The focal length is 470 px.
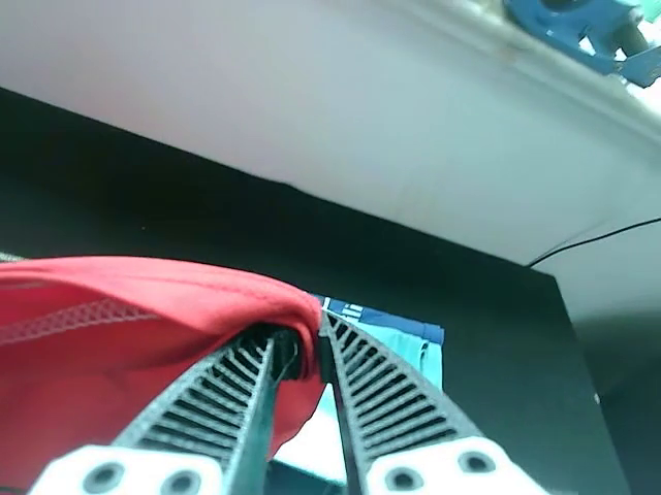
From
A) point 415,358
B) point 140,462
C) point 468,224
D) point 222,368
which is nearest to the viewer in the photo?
point 140,462

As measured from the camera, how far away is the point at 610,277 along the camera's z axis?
0.669m

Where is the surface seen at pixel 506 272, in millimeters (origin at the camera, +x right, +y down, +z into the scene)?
(236, 41, 618)

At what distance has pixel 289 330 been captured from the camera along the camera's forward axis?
12.5cm

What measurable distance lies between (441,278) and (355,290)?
125 millimetres

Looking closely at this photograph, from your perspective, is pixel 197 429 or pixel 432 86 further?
pixel 432 86

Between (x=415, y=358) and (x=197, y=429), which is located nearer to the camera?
(x=197, y=429)

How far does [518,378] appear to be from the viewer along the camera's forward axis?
0.515m

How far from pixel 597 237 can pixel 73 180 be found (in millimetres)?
613

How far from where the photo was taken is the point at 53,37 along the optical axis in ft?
1.450

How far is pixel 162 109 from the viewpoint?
0.495 metres

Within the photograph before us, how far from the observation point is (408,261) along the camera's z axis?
559 millimetres

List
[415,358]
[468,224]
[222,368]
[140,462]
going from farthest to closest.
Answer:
[468,224], [415,358], [222,368], [140,462]

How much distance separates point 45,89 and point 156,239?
0.206 m

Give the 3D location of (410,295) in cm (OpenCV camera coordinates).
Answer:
(9.5, 6.1, 52.6)

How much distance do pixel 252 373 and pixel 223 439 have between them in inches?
0.85

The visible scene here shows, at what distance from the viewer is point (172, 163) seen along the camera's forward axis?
0.504 m

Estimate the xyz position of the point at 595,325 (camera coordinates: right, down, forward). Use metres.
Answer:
(0.429, 0.134, 0.751)

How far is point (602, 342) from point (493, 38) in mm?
582

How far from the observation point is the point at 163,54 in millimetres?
450

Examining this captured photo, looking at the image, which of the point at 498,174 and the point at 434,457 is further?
the point at 498,174

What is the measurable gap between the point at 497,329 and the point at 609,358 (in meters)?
0.342

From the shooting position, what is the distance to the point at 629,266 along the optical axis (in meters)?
0.650
